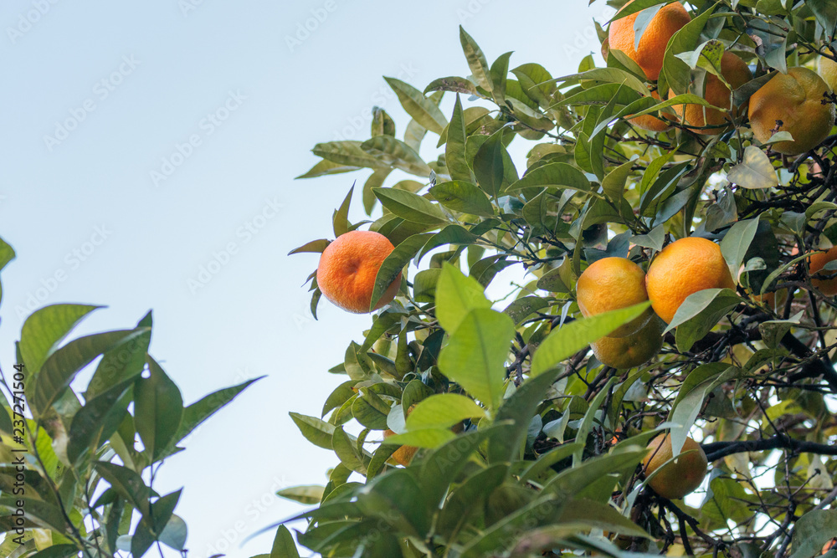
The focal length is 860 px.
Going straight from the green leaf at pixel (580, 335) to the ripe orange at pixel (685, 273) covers 21.8cm.
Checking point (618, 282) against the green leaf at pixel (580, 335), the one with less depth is the green leaf at pixel (580, 335).
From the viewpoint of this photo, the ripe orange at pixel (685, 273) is 68.1cm away.
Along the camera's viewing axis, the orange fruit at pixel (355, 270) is 84.4cm out.
